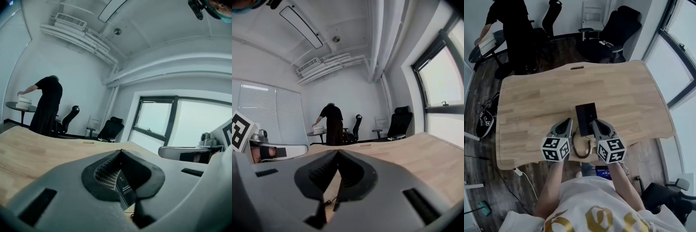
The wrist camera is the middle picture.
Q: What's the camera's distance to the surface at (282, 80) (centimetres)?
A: Seen from the camera, the surface at (282, 80) lies at a depth of 153.6 centimetres.
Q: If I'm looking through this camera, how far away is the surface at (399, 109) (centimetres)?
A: Along the camera's viewing axis, the surface at (399, 109) is 140.6 centimetres out.
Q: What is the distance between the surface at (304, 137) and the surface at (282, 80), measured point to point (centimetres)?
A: Measured point to point, the surface at (304, 137) and the surface at (282, 80) are 238.7 centimetres apart.
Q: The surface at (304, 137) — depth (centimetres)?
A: The surface at (304, 137) appears at a camera distance of 241.5 centimetres.
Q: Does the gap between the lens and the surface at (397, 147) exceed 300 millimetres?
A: Yes.
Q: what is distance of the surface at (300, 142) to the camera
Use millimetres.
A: Seen from the camera, the surface at (300, 142) lies at a depth of 2157 millimetres.
